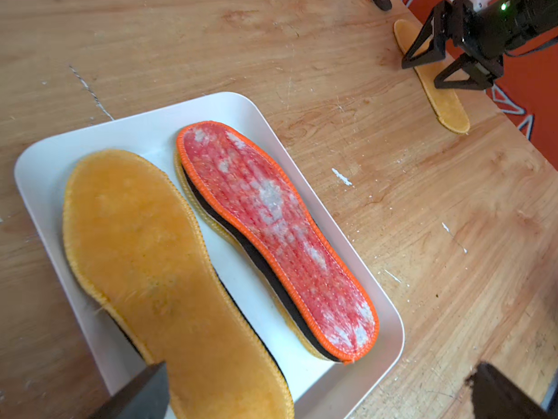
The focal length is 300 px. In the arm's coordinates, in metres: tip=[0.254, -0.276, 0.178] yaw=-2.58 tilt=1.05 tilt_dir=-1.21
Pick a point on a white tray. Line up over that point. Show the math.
White tray: at (327, 388)
Going straight down, the gripper lands at: (252, 390)
Offset right in the picture ≈ 0.065 m
Offset up in the picture ≈ 0.003 m
Picture right, in the arm's axes = (cos(yaw), sin(yaw)) = (cos(-2.58), sin(-2.58)) = (-0.846, -0.533)
Picture up, in the arm's axes = (-sin(yaw), cos(yaw)) = (0.533, -0.846)
Move = offset right * picture right + offset up * picture up = 0.065 * (-0.846, -0.533) + 0.003 * (0.533, -0.846) = (-0.053, -0.037) m
Goal = tip + move = (0.254, -0.276) + (-0.053, -0.037) = (0.201, -0.313) m
Length of the move = sqrt((-0.053)^2 + (-0.037)^2) = 0.065 m
Lined up already (within 0.02 m)? 0.065 >= 0.02, so no
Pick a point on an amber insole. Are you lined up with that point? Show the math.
Amber insole: at (135, 249)
Going straight down, the gripper lands at: (252, 390)
Offset right in the picture ≈ -0.089 m
Offset up in the picture ≈ 0.078 m
Picture right, in the arm's axes = (cos(yaw), sin(yaw)) = (cos(-2.58), sin(-2.58)) = (-0.846, -0.533)
Picture up, in the arm's axes = (-sin(yaw), cos(yaw)) = (0.533, -0.846)
Move = offset right * picture right + offset up * picture up = -0.089 * (-0.846, -0.533) + 0.078 * (0.533, -0.846) = (0.117, -0.019) m
Goal = tip + move = (0.254, -0.276) + (0.117, -0.019) = (0.371, -0.295) m
Length of the move = sqrt(0.117^2 + (-0.019)^2) = 0.119 m
Lined up (within 0.02 m)? 0.119 >= 0.02, so no
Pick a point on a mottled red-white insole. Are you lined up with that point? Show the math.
Mottled red-white insole: at (240, 181)
Going straight down, the gripper lands at: (252, 390)
Offset right in the picture ≈ -0.026 m
Offset up in the picture ≈ 0.151 m
Picture right, in the arm's axes = (cos(yaw), sin(yaw)) = (cos(-2.58), sin(-2.58)) = (-0.846, -0.533)
Picture up, in the arm's axes = (-sin(yaw), cos(yaw)) = (0.533, -0.846)
Move = offset right * picture right + offset up * picture up = -0.026 * (-0.846, -0.533) + 0.151 * (0.533, -0.846) = (0.102, -0.114) m
Goal = tip + move = (0.254, -0.276) + (0.102, -0.114) = (0.356, -0.390) m
Length of the move = sqrt(0.102^2 + (-0.114)^2) = 0.153 m
Lined up (within 0.02 m)? 0.153 >= 0.02, so no
